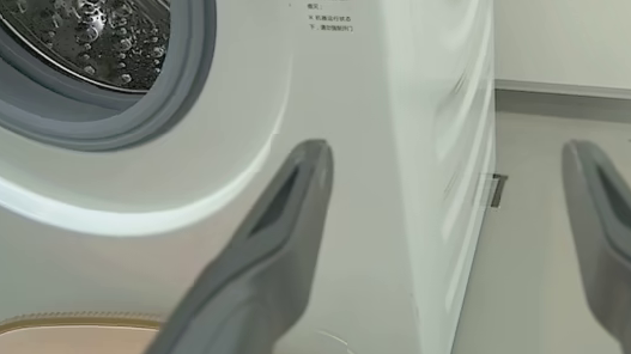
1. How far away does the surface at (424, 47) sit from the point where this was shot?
About 449 mm.
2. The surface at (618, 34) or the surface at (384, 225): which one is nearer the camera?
The surface at (384, 225).
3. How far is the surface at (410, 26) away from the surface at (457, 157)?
About 242 mm.
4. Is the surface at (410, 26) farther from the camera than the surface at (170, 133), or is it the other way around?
The surface at (170, 133).
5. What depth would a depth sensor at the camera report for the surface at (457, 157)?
About 614 mm.
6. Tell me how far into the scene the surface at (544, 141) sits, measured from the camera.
About 1006 mm.
